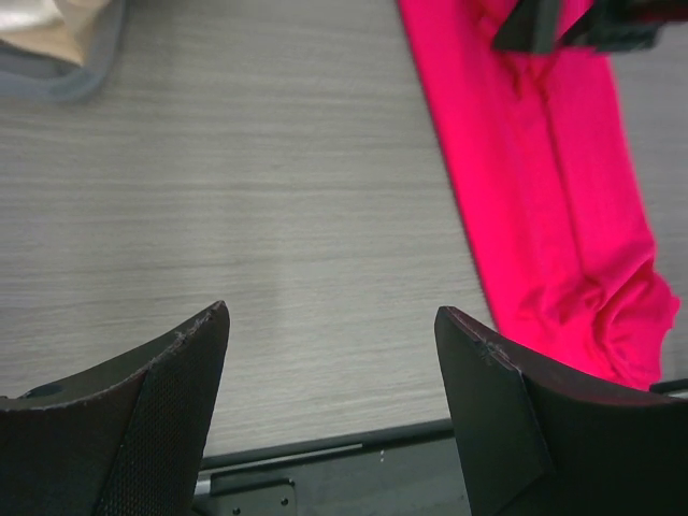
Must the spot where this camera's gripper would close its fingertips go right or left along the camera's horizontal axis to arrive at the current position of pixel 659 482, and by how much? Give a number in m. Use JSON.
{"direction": "right", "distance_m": 0.043}

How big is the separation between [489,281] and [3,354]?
42.4 cm

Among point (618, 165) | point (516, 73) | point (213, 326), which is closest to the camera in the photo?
point (213, 326)

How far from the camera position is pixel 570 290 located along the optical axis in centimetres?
45.9

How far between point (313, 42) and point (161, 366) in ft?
1.246

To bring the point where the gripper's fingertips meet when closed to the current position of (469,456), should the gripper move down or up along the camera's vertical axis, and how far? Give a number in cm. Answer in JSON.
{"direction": "down", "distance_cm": 3.5}

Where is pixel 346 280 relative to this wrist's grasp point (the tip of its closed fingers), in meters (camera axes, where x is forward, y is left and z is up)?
(0.243, -0.005, 0.000)

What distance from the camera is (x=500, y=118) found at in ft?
1.451

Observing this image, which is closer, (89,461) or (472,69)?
(89,461)

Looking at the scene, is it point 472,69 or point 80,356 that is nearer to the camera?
point 80,356

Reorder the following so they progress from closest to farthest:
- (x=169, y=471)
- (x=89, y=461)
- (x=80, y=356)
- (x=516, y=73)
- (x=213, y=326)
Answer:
(x=89, y=461), (x=169, y=471), (x=213, y=326), (x=80, y=356), (x=516, y=73)

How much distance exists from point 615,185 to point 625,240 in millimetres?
65

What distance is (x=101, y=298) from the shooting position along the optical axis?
33.4 centimetres

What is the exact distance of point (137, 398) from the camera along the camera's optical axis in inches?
3.11

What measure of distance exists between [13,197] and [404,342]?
1.139 feet

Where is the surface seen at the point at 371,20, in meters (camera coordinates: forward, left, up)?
(0.412, -0.026, 0.235)

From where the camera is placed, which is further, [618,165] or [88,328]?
[618,165]

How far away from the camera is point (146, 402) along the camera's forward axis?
83 mm

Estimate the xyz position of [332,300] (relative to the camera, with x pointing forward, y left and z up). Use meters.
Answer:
(0.388, 0.011, -0.037)

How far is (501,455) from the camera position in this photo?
0.301ft

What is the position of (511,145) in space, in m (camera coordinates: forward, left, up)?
(0.444, -0.176, 0.121)

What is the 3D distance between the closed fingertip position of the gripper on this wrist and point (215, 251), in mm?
238

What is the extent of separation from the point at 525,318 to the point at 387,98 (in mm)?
266

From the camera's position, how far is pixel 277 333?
37.2cm

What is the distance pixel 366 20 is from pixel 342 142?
0.126 metres

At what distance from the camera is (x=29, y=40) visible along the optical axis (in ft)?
1.018

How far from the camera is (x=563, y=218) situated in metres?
0.461
